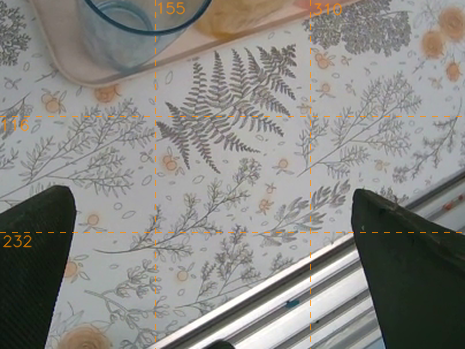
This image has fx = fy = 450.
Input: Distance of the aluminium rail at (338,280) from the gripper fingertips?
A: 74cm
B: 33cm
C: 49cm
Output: B
